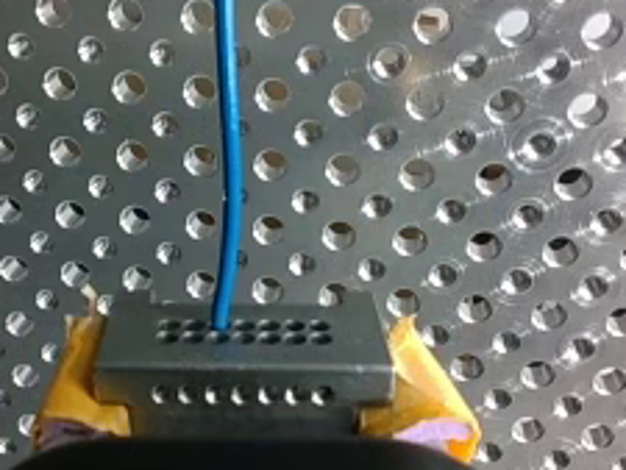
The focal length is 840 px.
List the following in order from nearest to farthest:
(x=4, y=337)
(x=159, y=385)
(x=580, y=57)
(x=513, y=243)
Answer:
(x=159, y=385)
(x=580, y=57)
(x=513, y=243)
(x=4, y=337)

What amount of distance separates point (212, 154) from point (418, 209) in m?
0.060

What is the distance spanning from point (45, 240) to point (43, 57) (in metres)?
0.059

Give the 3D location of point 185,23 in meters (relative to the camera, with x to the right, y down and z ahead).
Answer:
(-0.034, -0.056, 0.219)

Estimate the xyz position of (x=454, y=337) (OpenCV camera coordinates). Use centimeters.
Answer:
(4.1, 3.0, 25.2)

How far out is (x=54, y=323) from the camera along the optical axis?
261 mm

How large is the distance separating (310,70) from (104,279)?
0.091 m

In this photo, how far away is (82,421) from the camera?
0.363 feet

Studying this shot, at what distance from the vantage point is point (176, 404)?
0.374ft

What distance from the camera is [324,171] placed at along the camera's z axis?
0.233 metres

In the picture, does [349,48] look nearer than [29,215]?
Yes

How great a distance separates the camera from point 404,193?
0.768 feet

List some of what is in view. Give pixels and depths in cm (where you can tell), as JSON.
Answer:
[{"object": "blue cable", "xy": [229, 109]}, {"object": "connector", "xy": [243, 351], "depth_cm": 11.5}]

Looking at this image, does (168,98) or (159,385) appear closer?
(159,385)

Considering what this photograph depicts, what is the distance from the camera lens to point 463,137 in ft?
0.753

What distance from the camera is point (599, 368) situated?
253mm

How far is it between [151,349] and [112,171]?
0.436ft

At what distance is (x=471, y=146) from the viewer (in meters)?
0.228
